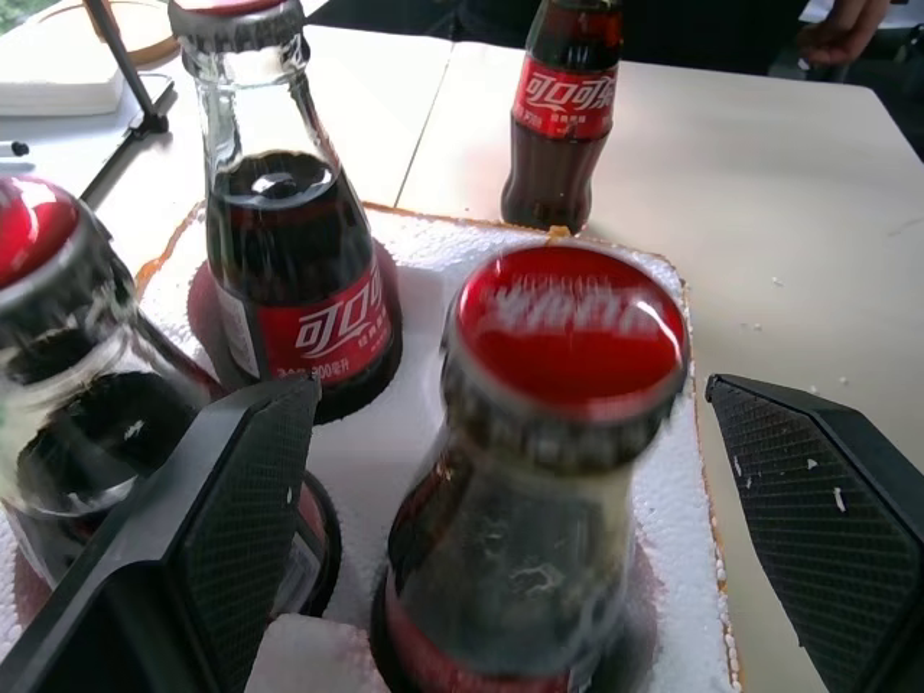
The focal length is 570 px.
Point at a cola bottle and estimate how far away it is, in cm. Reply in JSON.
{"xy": [563, 104], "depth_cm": 28.4}
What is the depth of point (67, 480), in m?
0.085
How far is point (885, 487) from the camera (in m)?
0.063
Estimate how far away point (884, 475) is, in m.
0.064
